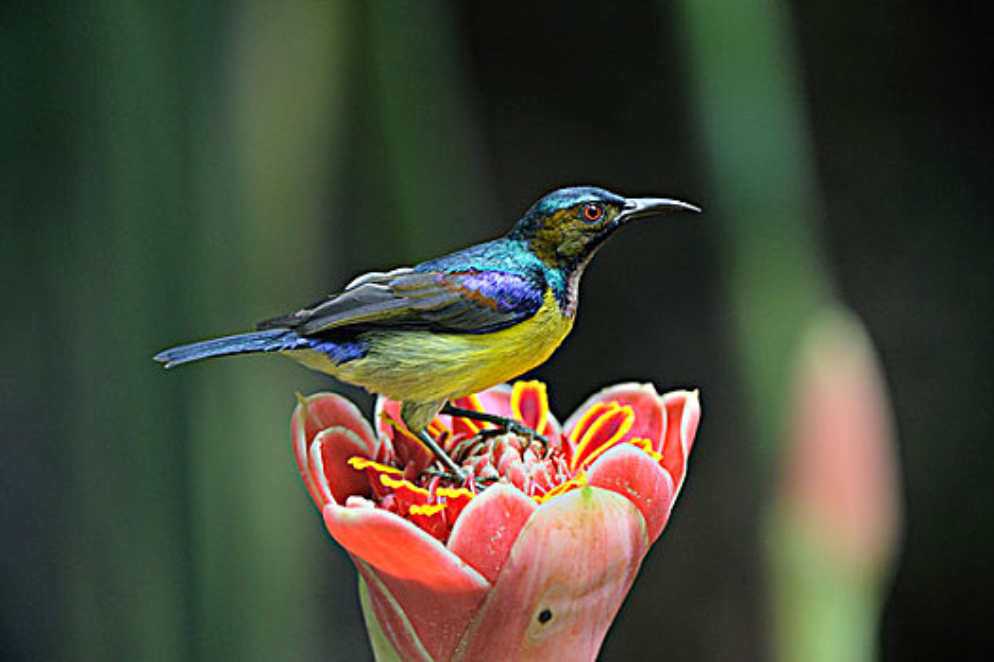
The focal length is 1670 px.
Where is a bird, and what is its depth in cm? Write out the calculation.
Location: (450, 311)
Edge pixels: (155, 360), (696, 209)
Span in the image = √((696 − 155)² + (360 − 209)²) = 562 px
Physical span ≈ 12.7 cm
Distance from the camera = focal length × physical span / span in the image = 1670 × 12.7 / 562 = 37.7 cm
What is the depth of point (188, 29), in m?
0.47
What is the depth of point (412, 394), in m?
0.38
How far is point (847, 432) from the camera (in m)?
0.39
